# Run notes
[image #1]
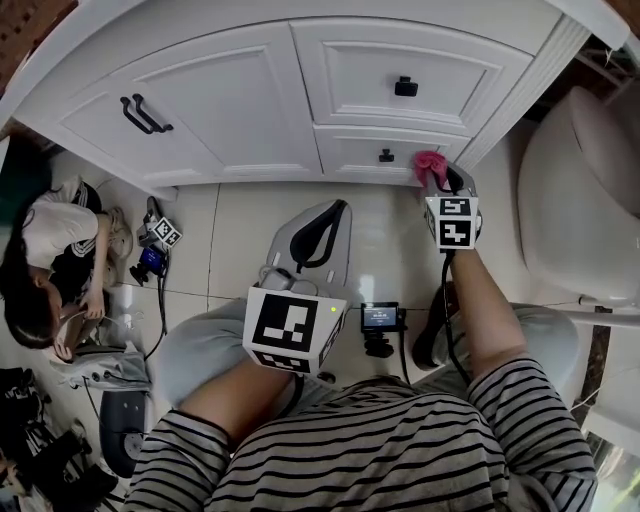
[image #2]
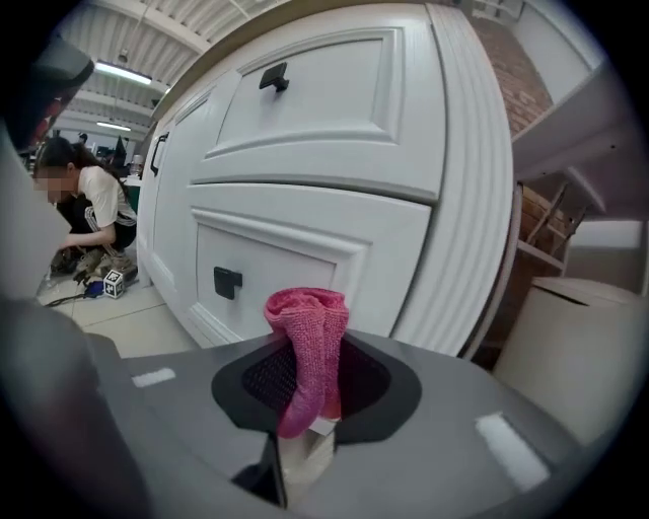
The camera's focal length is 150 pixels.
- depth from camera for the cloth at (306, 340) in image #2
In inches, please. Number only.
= 3
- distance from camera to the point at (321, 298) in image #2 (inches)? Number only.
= 4
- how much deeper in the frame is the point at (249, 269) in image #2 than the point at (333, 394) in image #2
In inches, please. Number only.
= 2
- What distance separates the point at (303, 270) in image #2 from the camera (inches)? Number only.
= 5
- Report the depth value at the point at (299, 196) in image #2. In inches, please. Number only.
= 4
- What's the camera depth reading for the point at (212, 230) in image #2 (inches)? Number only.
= 6
